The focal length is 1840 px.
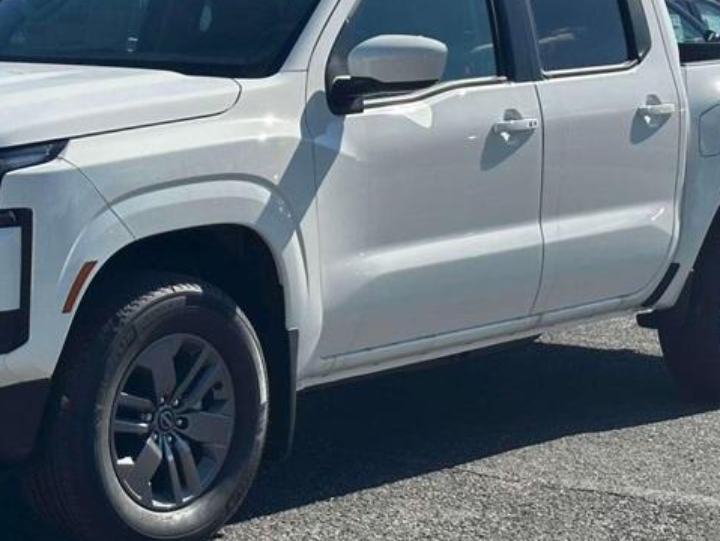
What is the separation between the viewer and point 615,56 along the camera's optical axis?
714 cm

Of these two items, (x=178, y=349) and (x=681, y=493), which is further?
(x=681, y=493)

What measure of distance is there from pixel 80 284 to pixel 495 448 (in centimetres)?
241

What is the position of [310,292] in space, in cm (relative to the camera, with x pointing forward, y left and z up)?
(579, 16, -7)

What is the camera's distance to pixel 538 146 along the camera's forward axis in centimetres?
660

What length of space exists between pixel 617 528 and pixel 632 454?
3.34 feet

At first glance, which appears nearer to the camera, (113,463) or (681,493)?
(113,463)

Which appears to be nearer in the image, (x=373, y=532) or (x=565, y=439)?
(x=373, y=532)

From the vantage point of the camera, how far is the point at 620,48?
7.18 meters

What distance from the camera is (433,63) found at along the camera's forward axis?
5.79 metres

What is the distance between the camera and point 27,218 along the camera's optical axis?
495cm

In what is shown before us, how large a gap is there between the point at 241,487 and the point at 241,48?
1426mm

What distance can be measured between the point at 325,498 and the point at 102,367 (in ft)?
4.46

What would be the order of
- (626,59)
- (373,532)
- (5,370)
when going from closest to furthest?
(5,370), (373,532), (626,59)

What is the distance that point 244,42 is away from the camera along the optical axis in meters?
5.99

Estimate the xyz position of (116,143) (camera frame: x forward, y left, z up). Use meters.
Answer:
(5.22, 0.70, 0.36)

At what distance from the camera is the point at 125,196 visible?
17.1ft

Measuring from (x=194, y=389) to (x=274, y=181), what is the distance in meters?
0.69

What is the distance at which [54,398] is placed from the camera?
203 inches

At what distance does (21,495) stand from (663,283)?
2806 millimetres

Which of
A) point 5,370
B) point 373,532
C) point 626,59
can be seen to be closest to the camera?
point 5,370

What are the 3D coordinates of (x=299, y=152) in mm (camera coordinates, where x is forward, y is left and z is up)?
(5726, 188, 368)

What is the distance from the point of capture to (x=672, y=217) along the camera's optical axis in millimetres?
7288
